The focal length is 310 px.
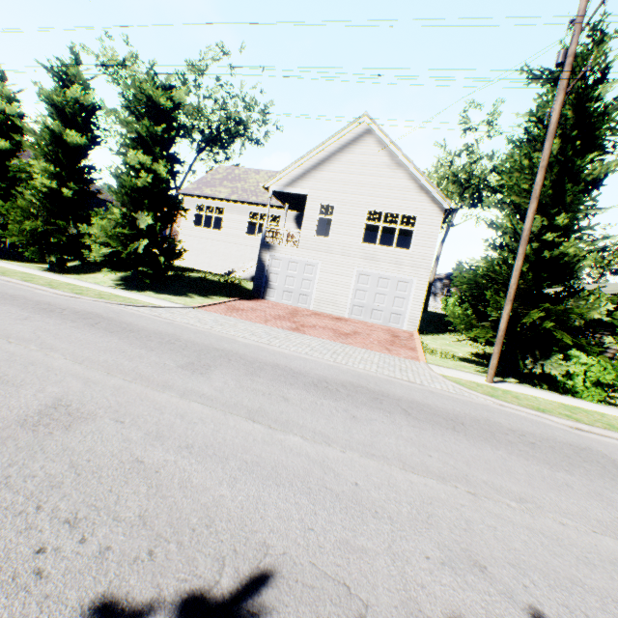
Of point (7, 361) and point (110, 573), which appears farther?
point (7, 361)

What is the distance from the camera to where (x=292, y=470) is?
11.7 ft

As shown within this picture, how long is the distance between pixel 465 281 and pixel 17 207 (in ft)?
74.5

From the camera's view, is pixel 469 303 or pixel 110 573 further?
pixel 469 303

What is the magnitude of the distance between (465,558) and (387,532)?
70 cm

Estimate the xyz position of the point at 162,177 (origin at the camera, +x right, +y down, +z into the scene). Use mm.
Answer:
(-7124, -6418, 15047)

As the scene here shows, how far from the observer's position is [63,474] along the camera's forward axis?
287 cm

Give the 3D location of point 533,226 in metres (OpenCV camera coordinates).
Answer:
(7.74, -2.85, 10.65)

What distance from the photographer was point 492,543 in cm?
304

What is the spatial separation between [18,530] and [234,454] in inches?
73.9

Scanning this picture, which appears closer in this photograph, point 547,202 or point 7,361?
point 7,361

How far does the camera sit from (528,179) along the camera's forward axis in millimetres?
10852

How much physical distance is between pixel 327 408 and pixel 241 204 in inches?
896

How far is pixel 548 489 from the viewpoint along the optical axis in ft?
13.9

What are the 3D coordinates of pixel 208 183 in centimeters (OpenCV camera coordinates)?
(-899, -1114, 2752)

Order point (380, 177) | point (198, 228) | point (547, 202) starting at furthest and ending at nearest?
point (198, 228) → point (380, 177) → point (547, 202)

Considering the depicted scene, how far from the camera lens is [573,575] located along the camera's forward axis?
283 cm

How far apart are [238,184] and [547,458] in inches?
1092

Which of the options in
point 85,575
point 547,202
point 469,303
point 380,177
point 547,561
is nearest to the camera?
point 85,575

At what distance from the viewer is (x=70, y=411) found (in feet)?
12.8

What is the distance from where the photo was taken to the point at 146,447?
3.49 meters

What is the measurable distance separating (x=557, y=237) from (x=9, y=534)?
14332 mm

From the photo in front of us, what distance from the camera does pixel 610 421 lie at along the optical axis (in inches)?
315
